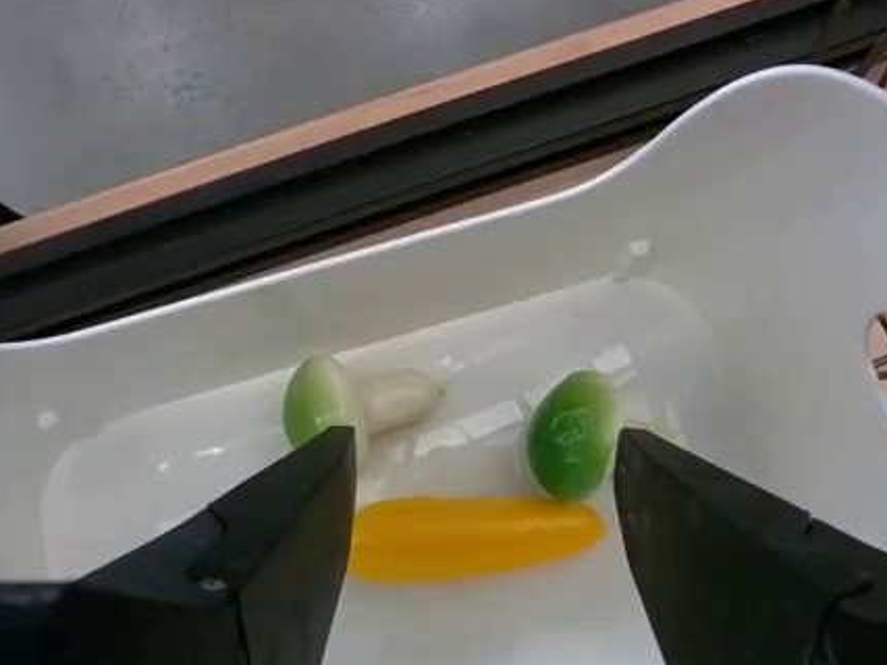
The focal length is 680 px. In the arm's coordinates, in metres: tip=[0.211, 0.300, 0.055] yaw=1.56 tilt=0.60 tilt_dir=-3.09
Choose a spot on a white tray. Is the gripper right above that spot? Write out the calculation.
White tray: at (829, 240)
Going straight down, the gripper lands at: (471, 485)
Gap right in the picture ~ 0.064 m
Gap up in the picture ~ 0.040 m
Picture right, in the arm's axes = (cos(yaw), sin(yaw)) = (cos(1.56), sin(1.56)) = (0.011, 1.000)
Picture up, in the arm's axes = (-sin(yaw), cos(yaw)) = (-1.000, 0.011)
Move = gap right * picture right + gap up * picture up = 0.064 * (0.011, 1.000) + 0.040 * (-1.000, 0.011) = (-0.039, 0.064) m
Goal = tip + move = (0.211, 0.300) + (-0.039, 0.064) = (0.172, 0.364) m
Distance to move = sqrt((-0.039)**2 + 0.064**2) = 0.075 m
Lined up (within 0.02 m)? 0.075 >= 0.02, so no
